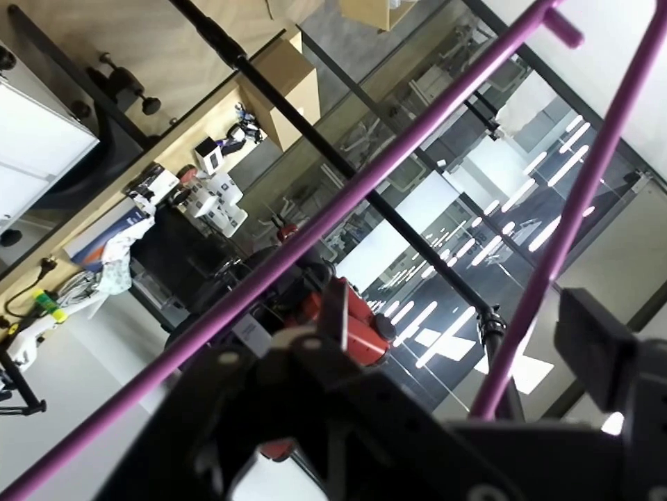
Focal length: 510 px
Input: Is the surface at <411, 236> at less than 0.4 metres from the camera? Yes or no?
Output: No.
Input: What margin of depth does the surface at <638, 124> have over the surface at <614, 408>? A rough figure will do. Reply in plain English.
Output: I'd say 2.8 metres.
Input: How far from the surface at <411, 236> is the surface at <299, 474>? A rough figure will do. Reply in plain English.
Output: About 2.2 metres, straight-line.
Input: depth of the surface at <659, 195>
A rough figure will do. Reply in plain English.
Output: Estimated at 3.3 metres.
